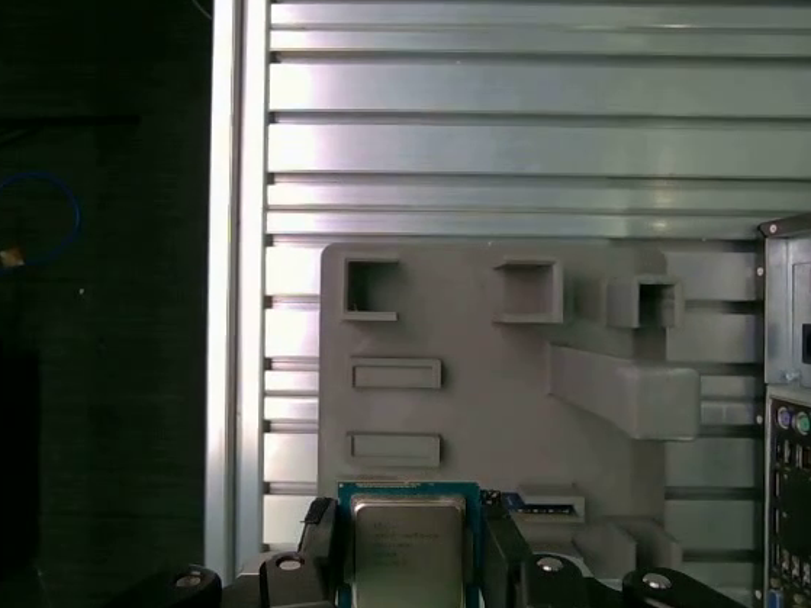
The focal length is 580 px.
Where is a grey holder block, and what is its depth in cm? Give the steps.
Pixel: (650, 401)
Edge pixels: (617, 427), (629, 359)
Span in the image = √((629 - 617)² + (427 - 359)²) = 69 px
Physical span ≈ 2.8 cm
Depth = focal length × physical span / span in the image = 580 × 2.8 / 69 = 23.5 cm
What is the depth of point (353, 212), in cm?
37.1
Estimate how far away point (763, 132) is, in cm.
36.6
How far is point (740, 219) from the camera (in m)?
0.366
